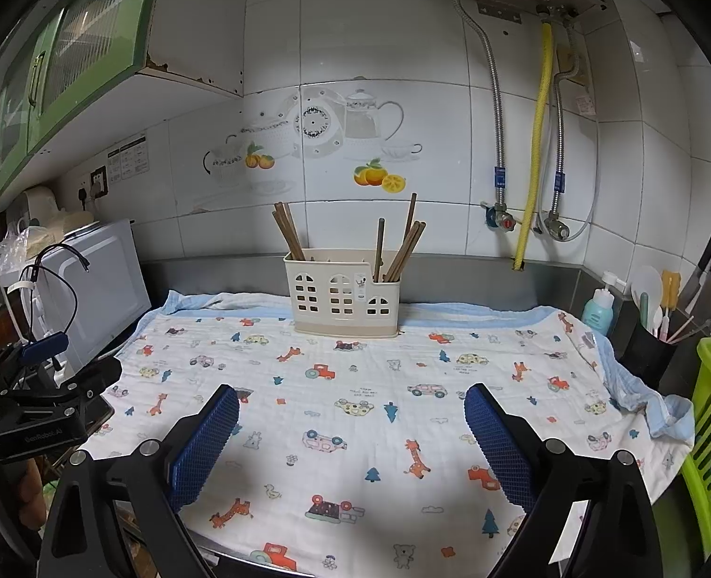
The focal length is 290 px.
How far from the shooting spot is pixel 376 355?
18.27 inches

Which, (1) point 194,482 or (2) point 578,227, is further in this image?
(2) point 578,227

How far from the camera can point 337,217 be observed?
578mm

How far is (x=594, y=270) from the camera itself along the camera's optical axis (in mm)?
505

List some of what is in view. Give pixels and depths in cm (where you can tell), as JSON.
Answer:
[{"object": "black utensil cup", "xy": [648, 349]}, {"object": "soap bottle", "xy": [598, 309], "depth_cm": 41.2}, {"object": "yellow hose", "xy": [534, 142], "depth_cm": 41.6}]

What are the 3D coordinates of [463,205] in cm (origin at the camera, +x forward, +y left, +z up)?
(54.2, -21.7, 17.0)

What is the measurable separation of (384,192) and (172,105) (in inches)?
18.61

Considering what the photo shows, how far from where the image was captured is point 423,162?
51.6cm

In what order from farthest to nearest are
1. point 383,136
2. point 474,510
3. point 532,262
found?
point 532,262 → point 383,136 → point 474,510

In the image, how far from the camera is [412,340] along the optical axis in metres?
0.500

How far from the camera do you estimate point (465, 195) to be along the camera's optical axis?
1.750ft

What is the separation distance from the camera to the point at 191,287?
640mm

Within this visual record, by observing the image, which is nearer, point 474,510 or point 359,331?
point 474,510

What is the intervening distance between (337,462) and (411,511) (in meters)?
0.101

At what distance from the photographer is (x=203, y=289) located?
639 mm

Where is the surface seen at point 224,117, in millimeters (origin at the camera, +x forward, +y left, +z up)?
(496, 275, 372)

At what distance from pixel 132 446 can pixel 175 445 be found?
360 mm

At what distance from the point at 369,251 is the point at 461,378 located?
0.861 feet
